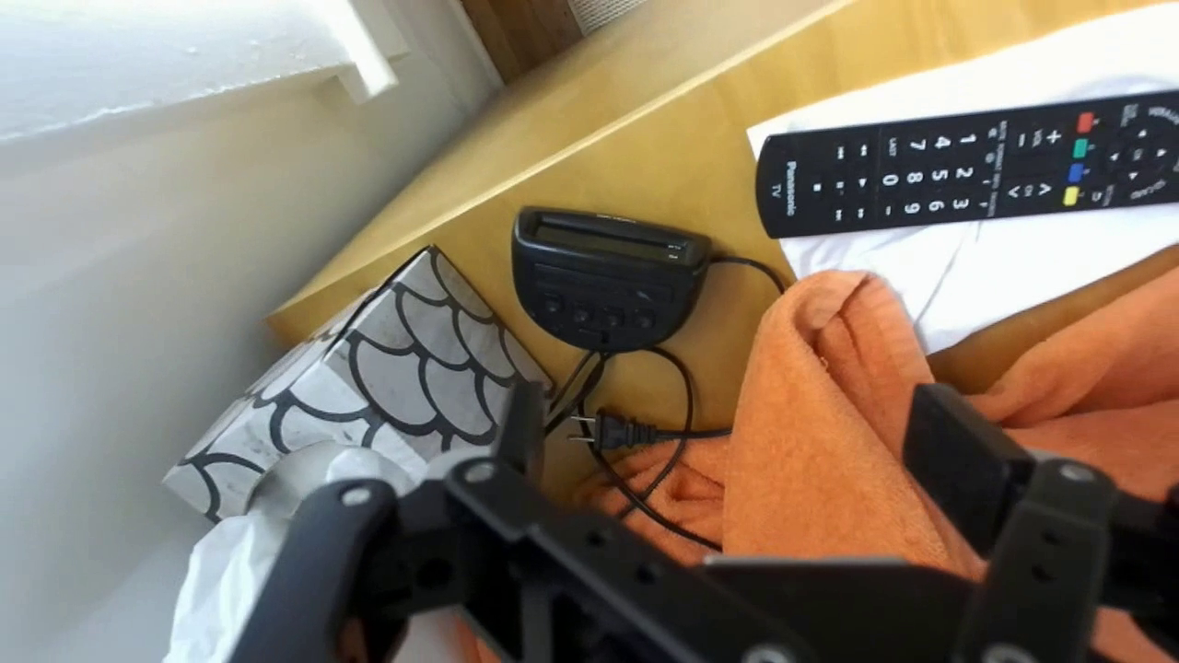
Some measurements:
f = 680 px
the black alarm clock at (608,270) width, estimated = 4 inches
